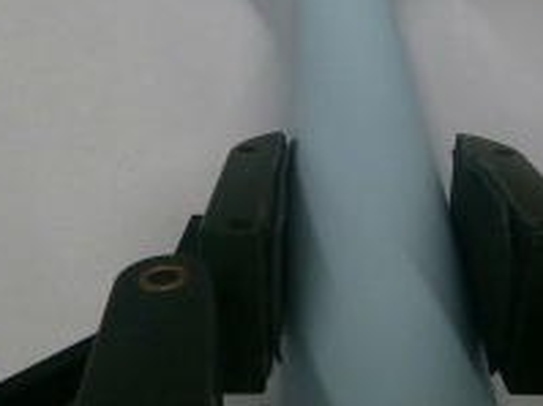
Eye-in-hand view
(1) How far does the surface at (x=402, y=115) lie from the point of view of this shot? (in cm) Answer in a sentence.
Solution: The camera sees the surface at (x=402, y=115) at a depth of 8.8 centimeters.
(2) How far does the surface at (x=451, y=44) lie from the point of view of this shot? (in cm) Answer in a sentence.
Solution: The camera sees the surface at (x=451, y=44) at a depth of 13.5 centimeters.
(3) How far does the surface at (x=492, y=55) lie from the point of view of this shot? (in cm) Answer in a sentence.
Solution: The camera sees the surface at (x=492, y=55) at a depth of 13.2 centimeters.
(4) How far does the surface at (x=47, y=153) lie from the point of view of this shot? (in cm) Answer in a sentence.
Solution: The camera sees the surface at (x=47, y=153) at a depth of 12.6 centimeters.
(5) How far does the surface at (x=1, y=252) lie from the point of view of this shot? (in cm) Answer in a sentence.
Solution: The camera sees the surface at (x=1, y=252) at a depth of 11.6 centimeters.
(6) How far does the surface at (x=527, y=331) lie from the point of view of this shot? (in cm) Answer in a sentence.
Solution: The camera sees the surface at (x=527, y=331) at a depth of 6.6 centimeters.
